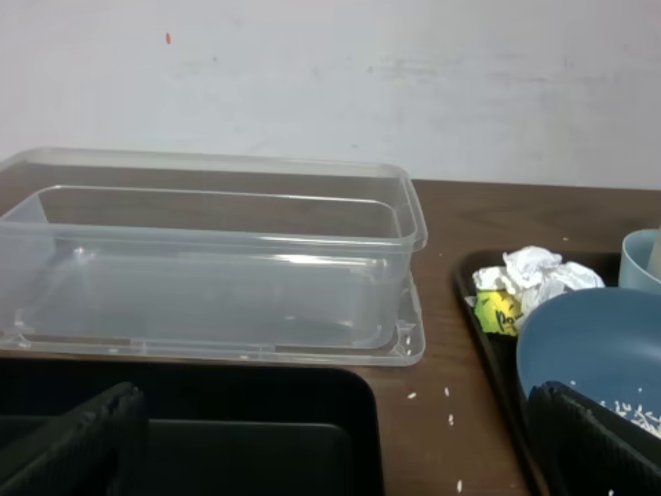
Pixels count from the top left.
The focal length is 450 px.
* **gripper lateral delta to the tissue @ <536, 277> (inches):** right: 6.5
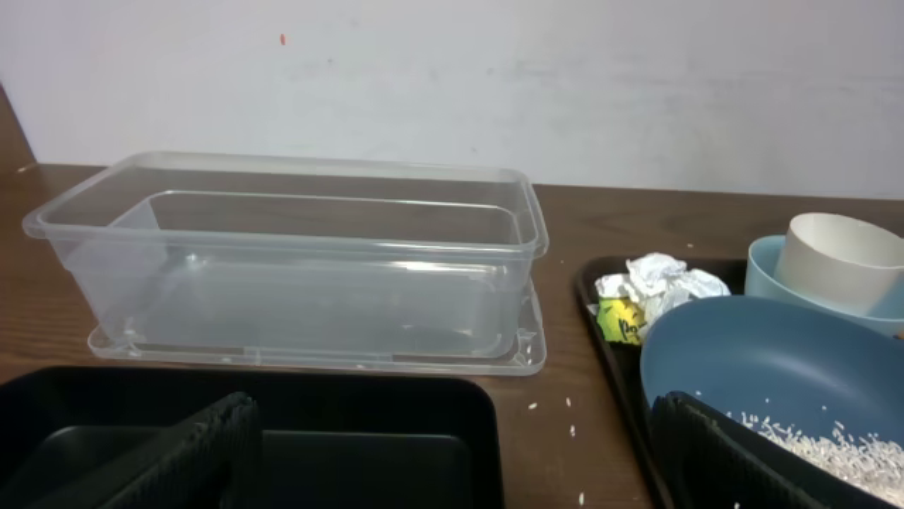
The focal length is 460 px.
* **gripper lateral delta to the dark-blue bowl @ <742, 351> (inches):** right: 8.0
